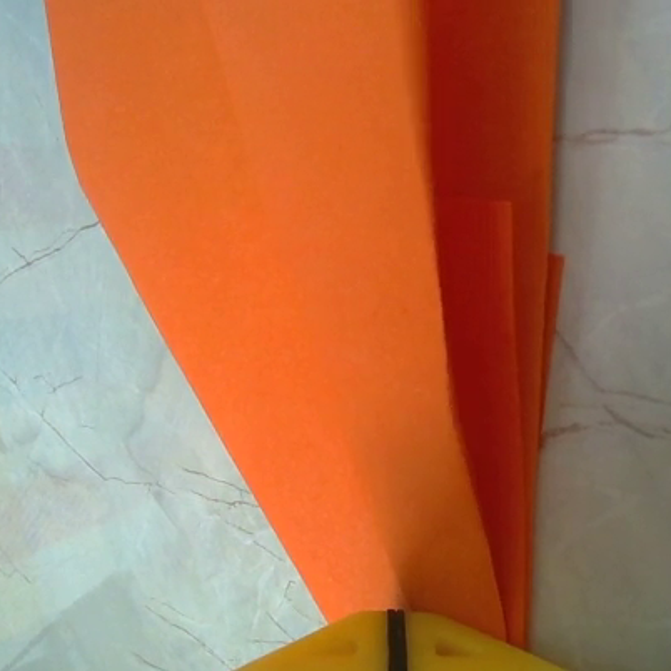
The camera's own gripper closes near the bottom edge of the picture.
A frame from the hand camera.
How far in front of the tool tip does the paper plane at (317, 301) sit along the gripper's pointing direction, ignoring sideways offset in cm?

1.1

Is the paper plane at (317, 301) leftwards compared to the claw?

Yes

